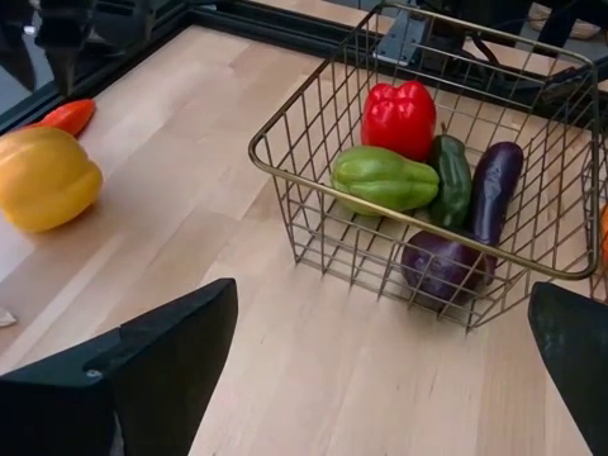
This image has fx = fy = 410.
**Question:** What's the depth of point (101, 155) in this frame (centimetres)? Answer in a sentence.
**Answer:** The distance between the lens and point (101, 155) is 42.9 cm.

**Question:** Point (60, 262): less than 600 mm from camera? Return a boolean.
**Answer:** True

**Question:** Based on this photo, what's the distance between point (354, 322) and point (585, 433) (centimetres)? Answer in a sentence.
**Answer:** The segment joining point (354, 322) and point (585, 433) has a length of 23.9 cm.

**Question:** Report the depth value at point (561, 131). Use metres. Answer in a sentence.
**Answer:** Point (561, 131) sits 0.483 m from the camera.

